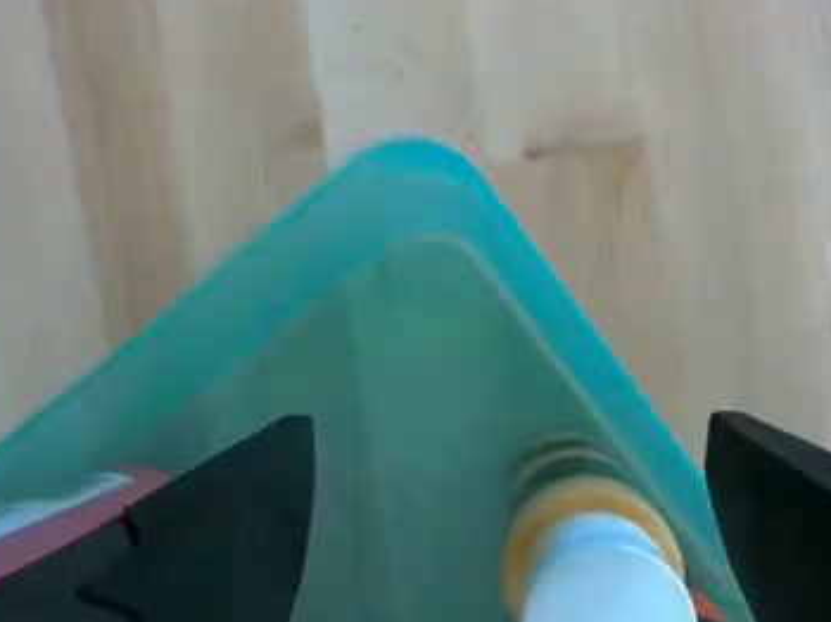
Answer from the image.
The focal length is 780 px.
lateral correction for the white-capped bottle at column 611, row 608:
0.5 inches right.
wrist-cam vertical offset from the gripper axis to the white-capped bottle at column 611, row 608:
1.1 inches down.
